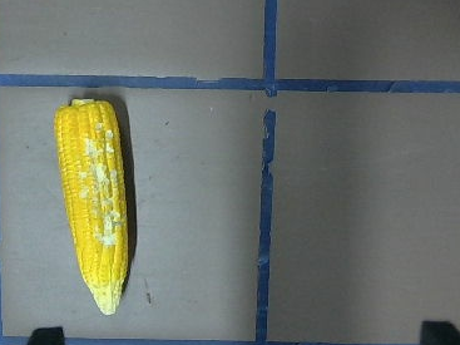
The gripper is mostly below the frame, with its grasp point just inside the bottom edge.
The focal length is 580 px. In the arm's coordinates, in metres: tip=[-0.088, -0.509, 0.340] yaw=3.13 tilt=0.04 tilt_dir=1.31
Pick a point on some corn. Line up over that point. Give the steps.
Corn: at (84, 124)
Spot straight below the gripper: (211, 139)
Error right in the image ≈ -0.103 m
Error up in the image ≈ 0.018 m
Image right, in the arm's axes = (cos(yaw), sin(yaw)) = (cos(3.13), sin(3.13)) = (-1.000, 0.012)
Image up, in the arm's axes = (-sin(yaw), cos(yaw)) = (-0.012, -1.000)
Move = error right * image right + error up * image up = -0.103 * (-1.000, 0.012) + 0.018 * (-0.012, -1.000) = (0.103, -0.019) m
Target = tip + move = (-0.088, -0.509) + (0.103, -0.019) = (0.015, -0.528) m
Length of the move = sqrt(0.103^2 + (-0.019)^2) = 0.105 m
Already lined up (within 0.02 m)? 0.105 >= 0.02, so no
